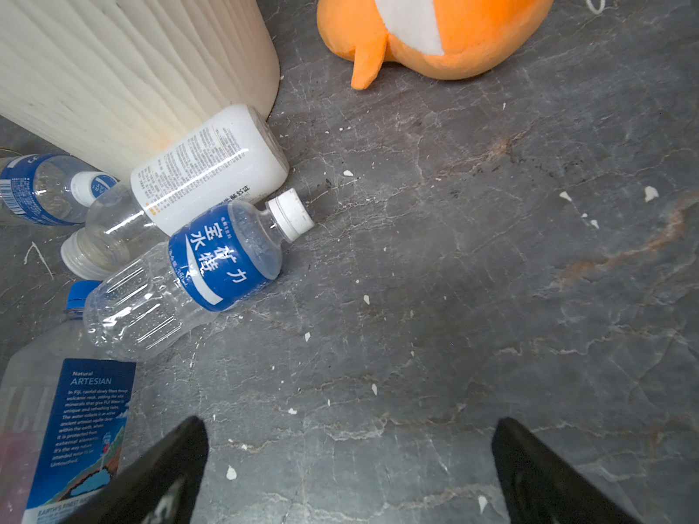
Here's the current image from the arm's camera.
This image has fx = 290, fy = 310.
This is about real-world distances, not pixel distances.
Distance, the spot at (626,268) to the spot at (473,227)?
3.6 inches.
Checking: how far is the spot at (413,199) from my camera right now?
9.0 inches.
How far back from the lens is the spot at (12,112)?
8.0 inches.
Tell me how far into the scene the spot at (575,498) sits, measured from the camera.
2.4 inches.
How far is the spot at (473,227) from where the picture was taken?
8.3 inches.
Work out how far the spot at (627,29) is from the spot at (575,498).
12.7 inches.
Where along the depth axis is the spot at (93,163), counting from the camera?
10.4 inches.
